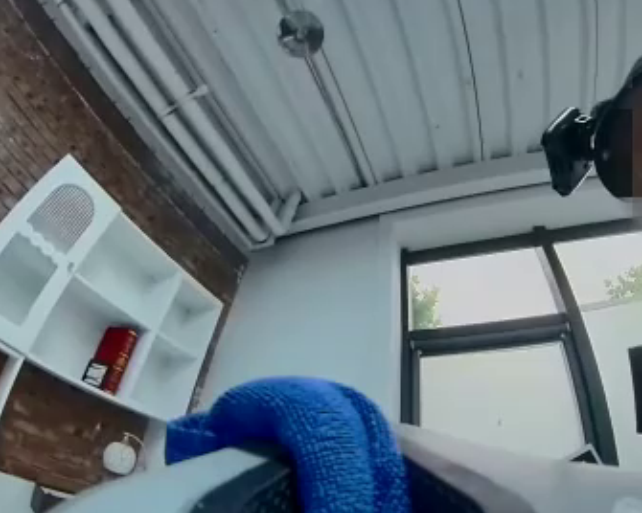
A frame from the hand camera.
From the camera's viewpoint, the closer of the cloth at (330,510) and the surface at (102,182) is the cloth at (330,510).
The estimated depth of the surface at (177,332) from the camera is 1.48 metres.
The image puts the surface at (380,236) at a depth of 1.82 metres.
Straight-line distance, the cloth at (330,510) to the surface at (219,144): 1.69 metres.
